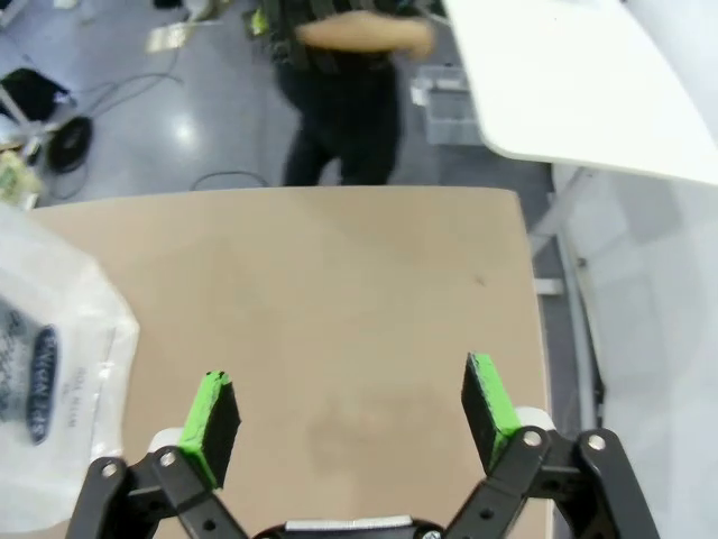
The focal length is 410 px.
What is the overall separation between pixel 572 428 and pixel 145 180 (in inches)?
81.77

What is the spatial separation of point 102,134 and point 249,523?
2187mm

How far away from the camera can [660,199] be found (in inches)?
37.50

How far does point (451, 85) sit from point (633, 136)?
4.005 ft

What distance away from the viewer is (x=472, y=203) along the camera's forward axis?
1.830 feet

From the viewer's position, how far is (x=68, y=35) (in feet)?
7.58

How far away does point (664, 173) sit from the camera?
1.978 feet

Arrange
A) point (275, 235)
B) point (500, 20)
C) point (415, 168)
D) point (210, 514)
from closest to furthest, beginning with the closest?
point (210, 514) < point (275, 235) < point (500, 20) < point (415, 168)

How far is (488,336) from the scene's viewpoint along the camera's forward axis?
0.48 m

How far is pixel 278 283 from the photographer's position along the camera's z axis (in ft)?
1.67

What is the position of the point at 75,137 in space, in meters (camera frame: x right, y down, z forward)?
(-1.599, -0.786, 1.793)

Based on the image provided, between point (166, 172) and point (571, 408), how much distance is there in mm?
1963

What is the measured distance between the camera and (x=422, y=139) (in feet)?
5.85

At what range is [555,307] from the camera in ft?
4.76

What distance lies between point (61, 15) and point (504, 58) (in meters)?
4.15

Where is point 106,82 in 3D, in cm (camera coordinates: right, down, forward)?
(-159.9, -122.6, 199.5)

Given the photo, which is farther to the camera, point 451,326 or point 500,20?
point 500,20

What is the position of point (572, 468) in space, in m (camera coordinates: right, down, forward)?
(0.051, 0.046, 0.081)

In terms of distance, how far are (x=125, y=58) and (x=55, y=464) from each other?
2661 millimetres

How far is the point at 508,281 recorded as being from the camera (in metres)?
0.51

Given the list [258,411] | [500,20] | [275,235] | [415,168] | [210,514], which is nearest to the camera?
[210,514]

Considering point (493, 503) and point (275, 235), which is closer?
point (493, 503)
